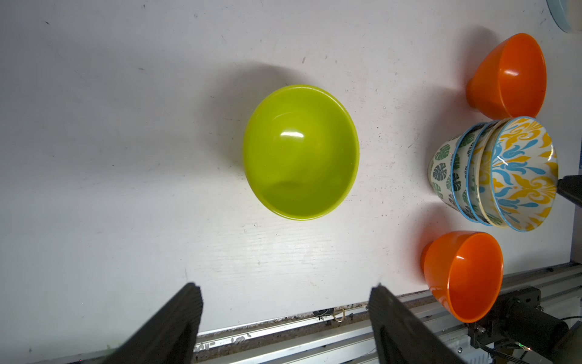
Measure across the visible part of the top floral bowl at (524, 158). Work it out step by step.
True span ≈ 12.3 cm
Edges: (522, 231), (525, 116)
Apparent span = sqrt((525 - 522)^2 + (231 - 116)^2) = 115 px
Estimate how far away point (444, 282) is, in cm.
25.2
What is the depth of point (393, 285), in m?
0.29
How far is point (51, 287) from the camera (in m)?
0.18
